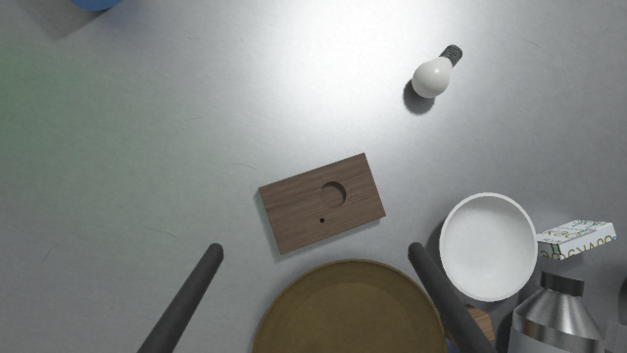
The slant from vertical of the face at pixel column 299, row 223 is 90°.
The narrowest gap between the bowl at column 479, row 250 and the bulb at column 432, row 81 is 94 mm.
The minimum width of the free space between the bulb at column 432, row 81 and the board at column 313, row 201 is 74 mm.
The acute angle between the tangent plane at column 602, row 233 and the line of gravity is 89°.
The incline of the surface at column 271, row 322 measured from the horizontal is 25°.
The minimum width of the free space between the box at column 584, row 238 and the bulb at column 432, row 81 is 162 mm.
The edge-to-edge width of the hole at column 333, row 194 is 23 mm.
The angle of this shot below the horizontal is 81°.
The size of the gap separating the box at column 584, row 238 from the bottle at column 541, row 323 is 13 mm.
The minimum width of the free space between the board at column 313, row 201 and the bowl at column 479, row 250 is 48 mm.
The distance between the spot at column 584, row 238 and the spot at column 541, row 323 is 86 mm.
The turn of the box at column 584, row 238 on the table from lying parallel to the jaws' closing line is 16°.
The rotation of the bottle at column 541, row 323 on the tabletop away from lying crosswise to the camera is 79°.
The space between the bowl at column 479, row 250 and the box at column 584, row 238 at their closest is 7 mm.
